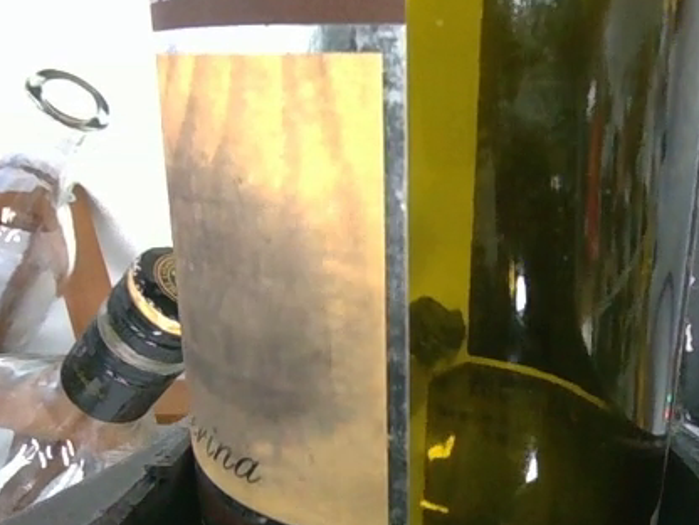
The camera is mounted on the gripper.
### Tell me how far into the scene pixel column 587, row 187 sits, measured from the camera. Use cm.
around 8.0 cm

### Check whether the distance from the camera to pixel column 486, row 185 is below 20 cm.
yes

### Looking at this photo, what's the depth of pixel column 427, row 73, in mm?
around 75 mm

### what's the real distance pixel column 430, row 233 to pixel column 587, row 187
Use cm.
around 1.9 cm

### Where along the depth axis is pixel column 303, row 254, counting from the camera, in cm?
around 8.1 cm

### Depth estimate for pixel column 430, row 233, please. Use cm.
around 7.9 cm

